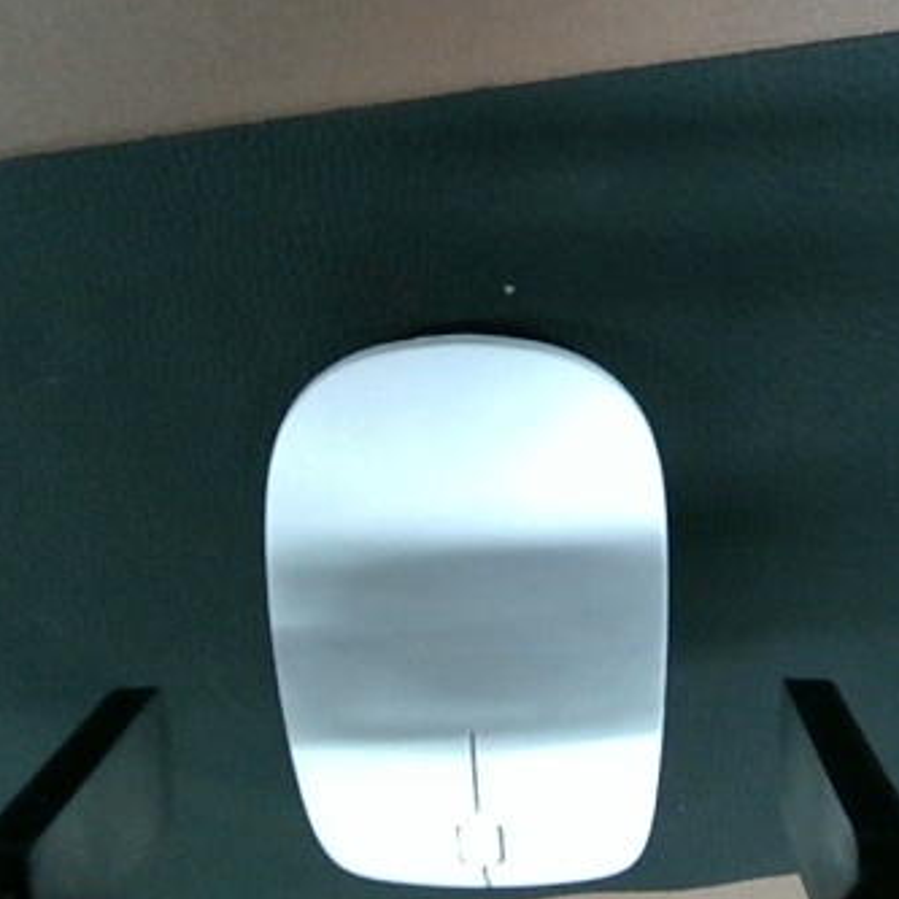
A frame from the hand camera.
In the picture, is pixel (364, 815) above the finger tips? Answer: No.
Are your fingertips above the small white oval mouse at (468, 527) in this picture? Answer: No.
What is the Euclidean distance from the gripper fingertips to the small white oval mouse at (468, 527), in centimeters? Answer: Roughly 3.4 cm.
